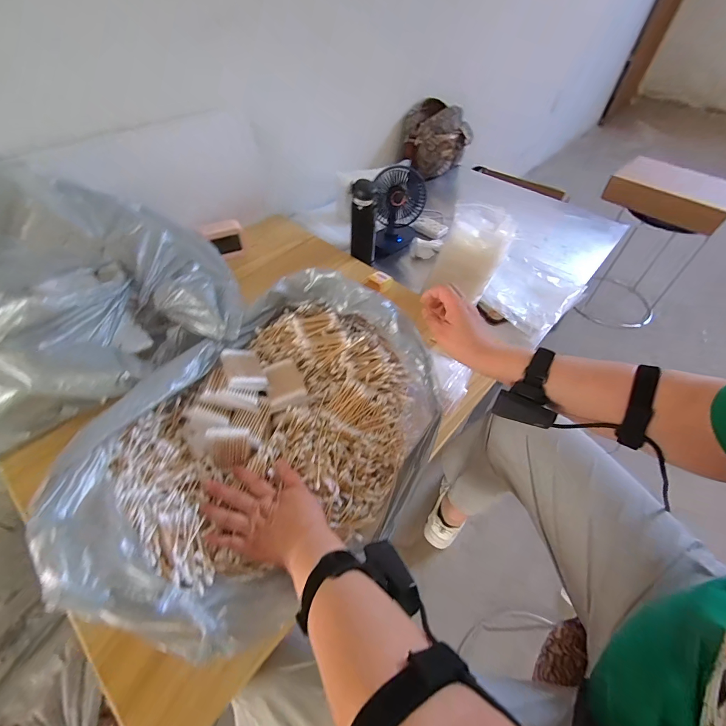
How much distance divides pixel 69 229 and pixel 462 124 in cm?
126.1

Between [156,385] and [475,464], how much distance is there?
0.592m

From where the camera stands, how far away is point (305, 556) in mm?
359

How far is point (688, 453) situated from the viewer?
13.86 inches

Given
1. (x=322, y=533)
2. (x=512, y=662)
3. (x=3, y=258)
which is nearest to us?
(x=322, y=533)

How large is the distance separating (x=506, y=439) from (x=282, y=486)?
0.405 m

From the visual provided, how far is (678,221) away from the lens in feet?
4.084

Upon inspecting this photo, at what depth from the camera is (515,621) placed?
82.3 cm

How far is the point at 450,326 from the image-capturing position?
1.572 feet

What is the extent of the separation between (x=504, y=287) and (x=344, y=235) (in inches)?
18.91

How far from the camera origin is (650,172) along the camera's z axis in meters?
1.310

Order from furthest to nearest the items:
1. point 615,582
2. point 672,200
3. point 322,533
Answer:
point 672,200 → point 615,582 → point 322,533

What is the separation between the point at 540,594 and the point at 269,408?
83.5 centimetres

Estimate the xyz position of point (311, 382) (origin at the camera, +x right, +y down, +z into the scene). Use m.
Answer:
(-0.082, 0.032, 0.556)

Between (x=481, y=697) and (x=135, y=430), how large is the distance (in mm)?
466

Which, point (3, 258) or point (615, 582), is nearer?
point (615, 582)

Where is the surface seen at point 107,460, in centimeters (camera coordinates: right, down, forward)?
(-31.1, 11.9, 42.3)

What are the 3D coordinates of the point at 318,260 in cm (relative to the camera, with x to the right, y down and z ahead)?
(-11.4, -26.1, 88.6)

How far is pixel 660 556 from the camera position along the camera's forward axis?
42.7 cm

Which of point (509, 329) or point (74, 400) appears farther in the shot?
point (509, 329)

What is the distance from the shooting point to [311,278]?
0.589 m

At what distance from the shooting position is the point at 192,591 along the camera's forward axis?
37.4 cm

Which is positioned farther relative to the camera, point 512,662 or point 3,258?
point 512,662
